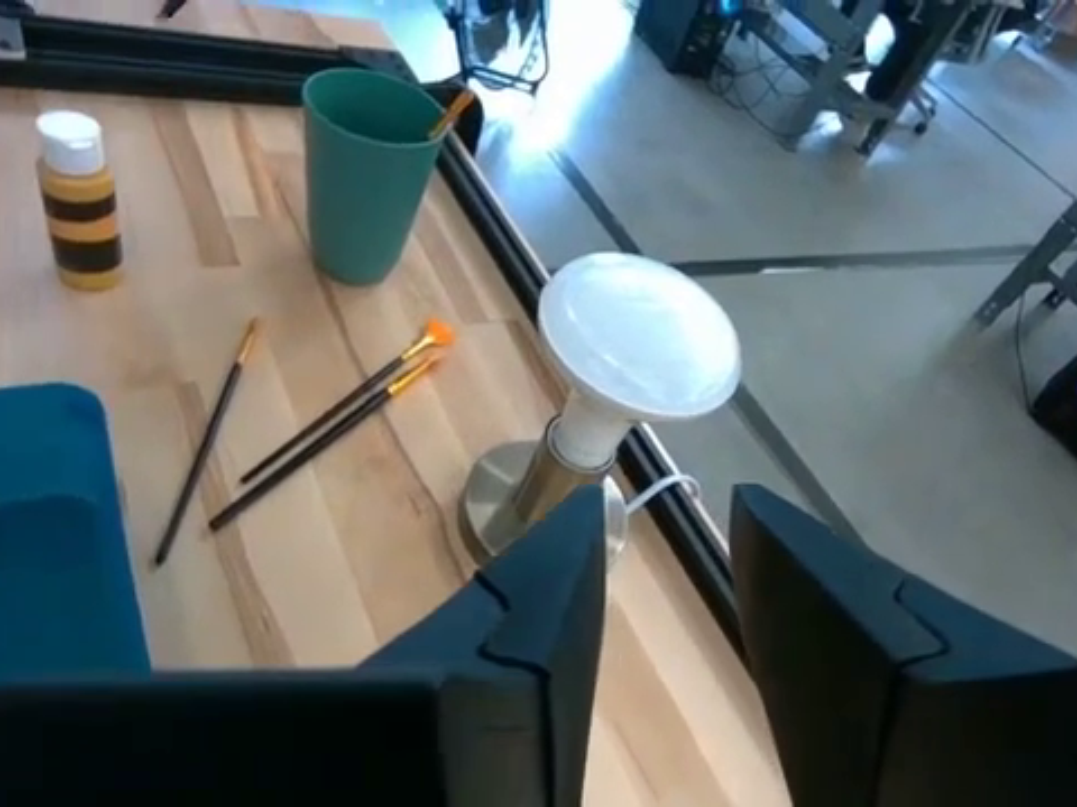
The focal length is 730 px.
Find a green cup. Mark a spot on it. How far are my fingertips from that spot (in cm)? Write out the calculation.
Where the fingertips would meet: at (683, 522), depth ≈ 10.9 cm
Green cup: at (371, 113), depth ≈ 47.5 cm
Ahead = object depth − fingertip depth = 47.5 − 10.9 = 36.6 cm
Right of the fingertips ≈ -16.8 cm
Down from the fingertips ≈ -20.5 cm
Straight-line distance = √(ahead² + right² + down²) = √(36.6² + (-16.8)² + (-20.5)²) = 45.2 cm
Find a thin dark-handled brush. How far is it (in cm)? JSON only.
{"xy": [250, 335], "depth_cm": 44.7}
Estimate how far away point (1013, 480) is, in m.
2.165
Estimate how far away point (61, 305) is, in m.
0.414
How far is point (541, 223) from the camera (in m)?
2.230
